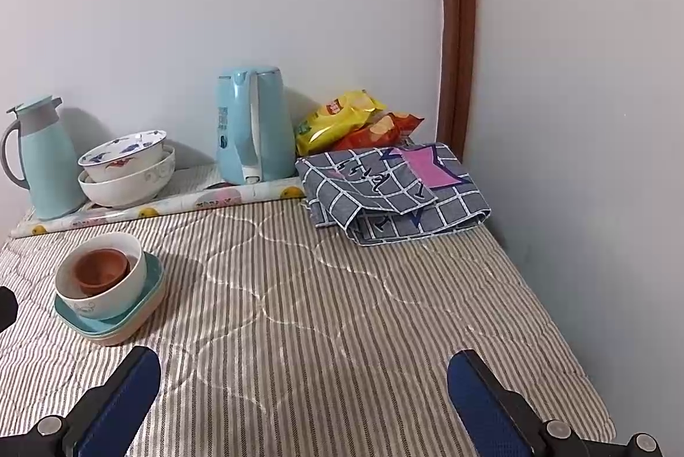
1. Is the blue kettle at pixel (256, 132) more than 97 millimeters wide, edge to edge?
(A) No
(B) Yes
B
2. In this picture, how far from the camera is the teal plate?
(A) 354 millimeters
(B) 209 millimeters
(C) 599 millimeters
A
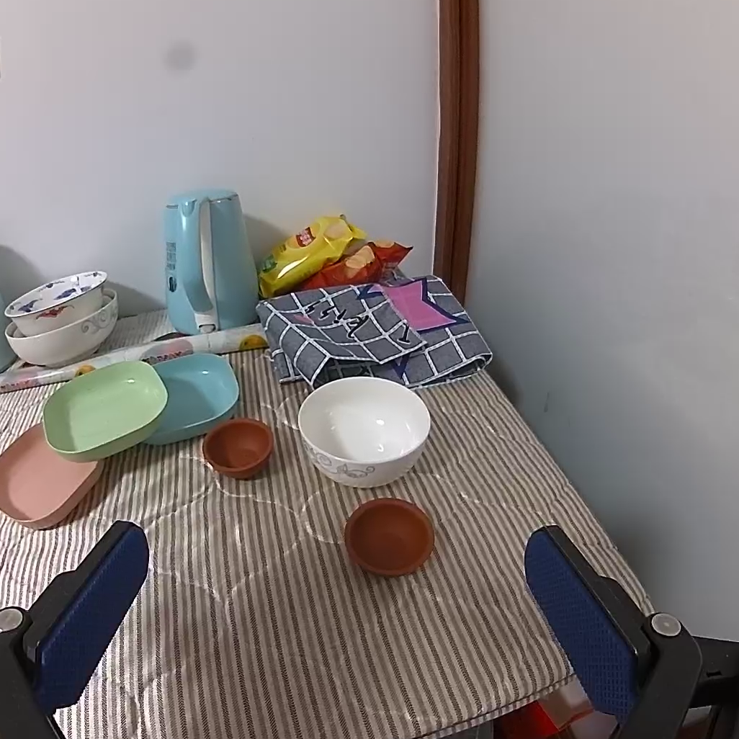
3. Is the white bowl at pixel (362, 426) more than 200 millimeters wide, edge to edge?
(A) No
(B) Yes
A
4. In this picture, how far from the camera is the small brown bowl at pixel (386, 531)?
(A) 638 millimeters
(B) 364 millimeters
B
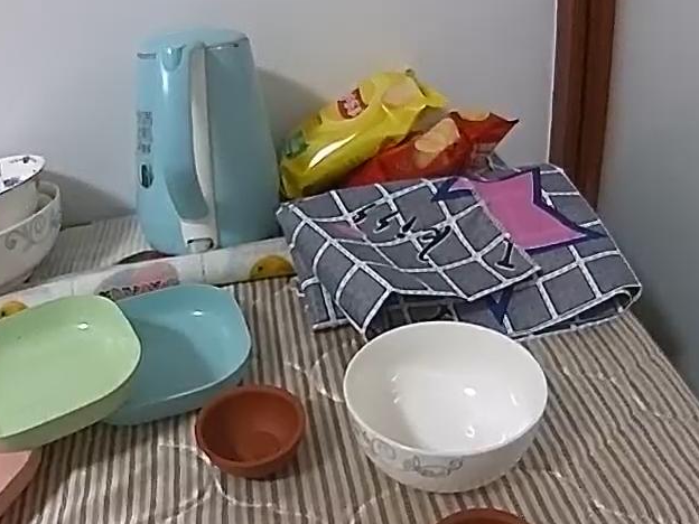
5. In this picture, how far from the camera is the white bowl at pixel (440, 399)?
(A) 933 millimeters
(B) 110 millimeters
(C) 458 millimeters
(D) 225 millimeters
C
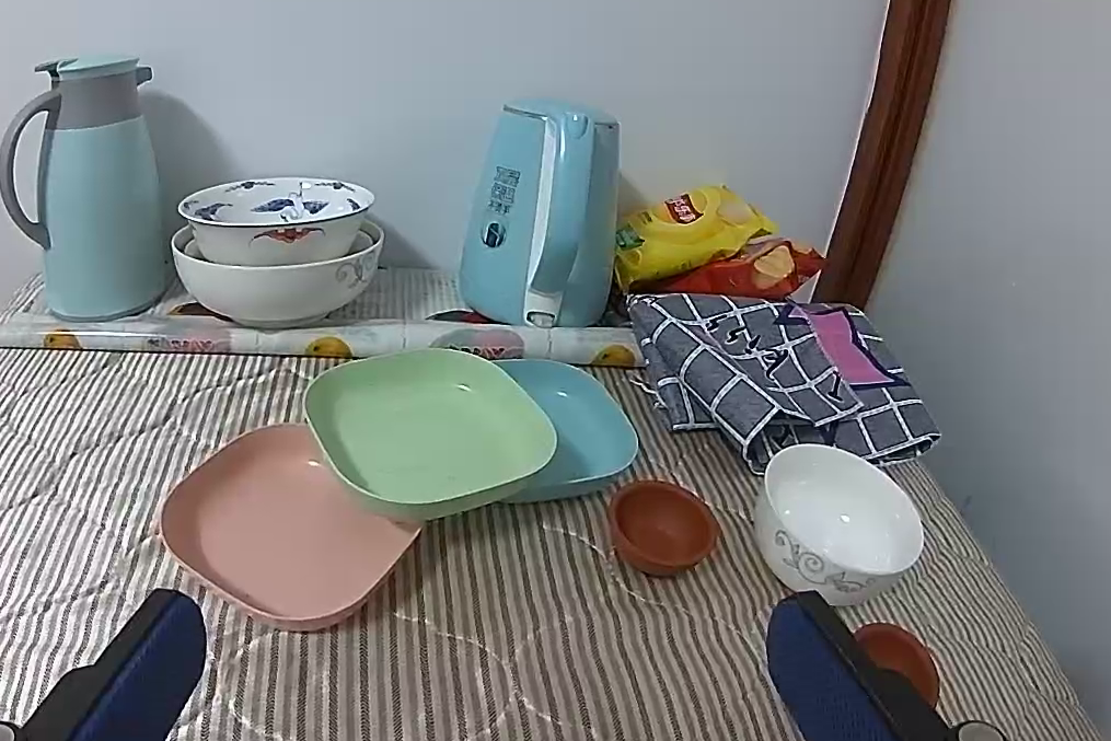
6. In this picture, how far from the camera is the blue plate at pixel (599, 446)?
(A) 2846 millimeters
(B) 881 millimeters
(C) 490 millimeters
(D) 1584 millimeters
C
